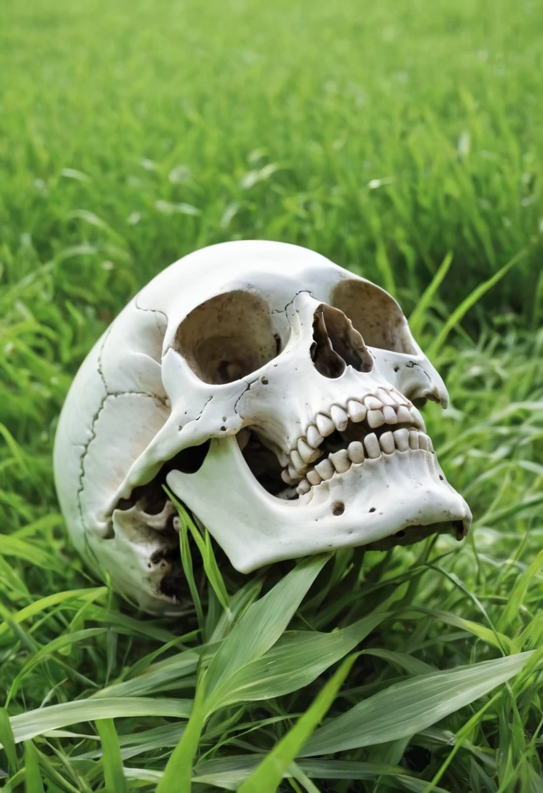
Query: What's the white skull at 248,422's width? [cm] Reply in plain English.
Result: About 15.0cm, judging by the image.
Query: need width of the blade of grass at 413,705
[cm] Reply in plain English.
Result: Somewhere near 2.1cm.
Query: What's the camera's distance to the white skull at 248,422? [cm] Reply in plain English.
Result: Looks like 54.9cm.
